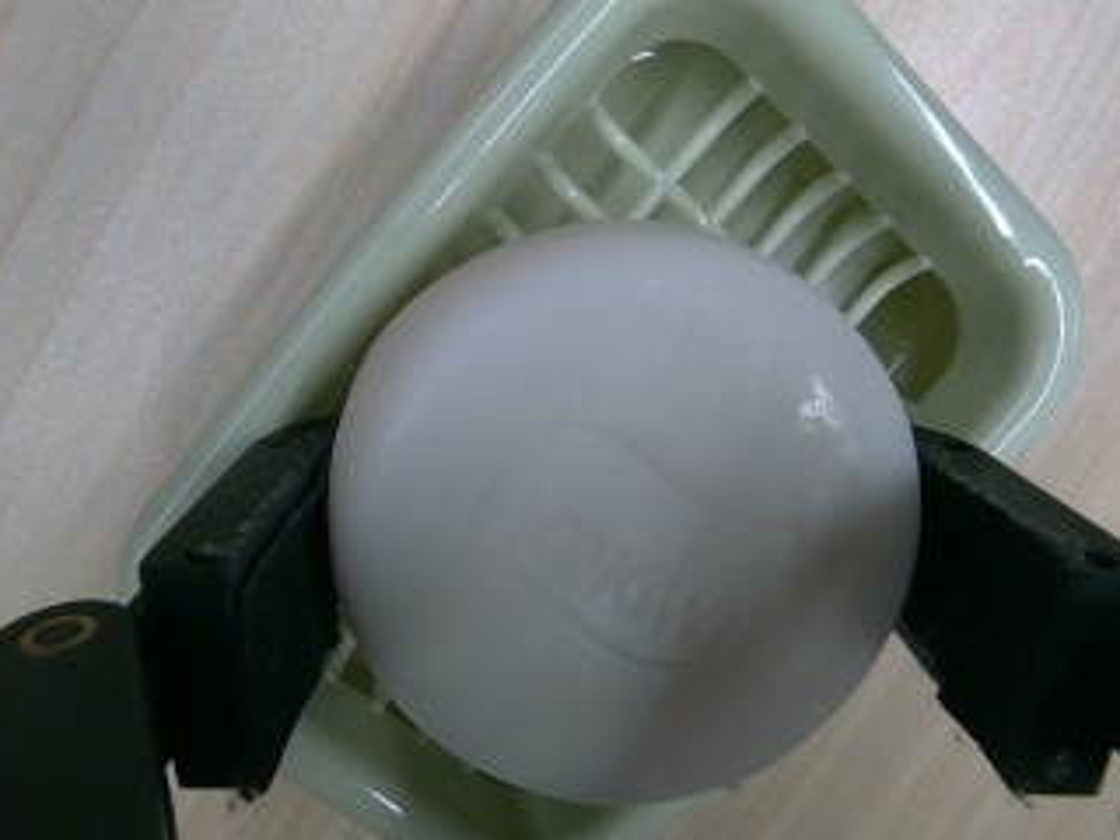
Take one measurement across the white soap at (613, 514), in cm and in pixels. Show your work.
Actual span: about 6.1 cm
Edge pixels: (330, 514), (915, 514)
Span in the image = 915 - 330 = 585 px
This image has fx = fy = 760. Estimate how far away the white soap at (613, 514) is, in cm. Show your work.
Depth = focal length * actual span / span in the image = 760 * 6.1 / 585 = 7.9 cm
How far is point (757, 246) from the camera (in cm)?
12.2
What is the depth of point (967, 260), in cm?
10.8
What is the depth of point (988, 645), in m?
0.08
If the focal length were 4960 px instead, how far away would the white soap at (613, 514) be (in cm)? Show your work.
Depth = focal length * actual span / span in the image = 4960 * 6.1 / 585 = 51.7 cm
